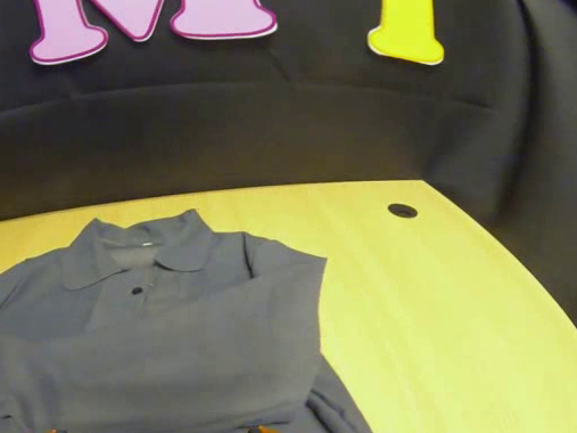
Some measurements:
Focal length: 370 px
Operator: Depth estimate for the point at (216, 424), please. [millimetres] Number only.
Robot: 239
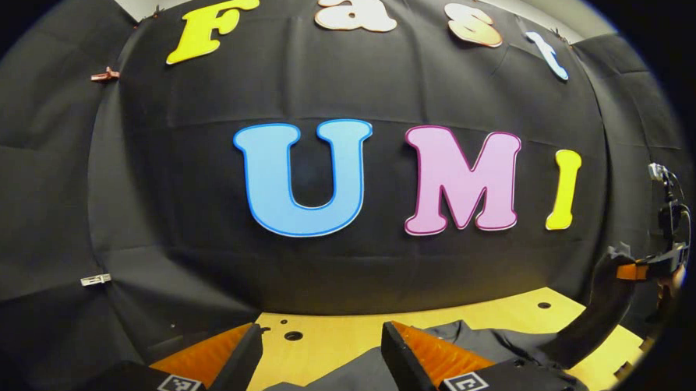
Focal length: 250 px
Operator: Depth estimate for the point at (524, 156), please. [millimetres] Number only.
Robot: 612
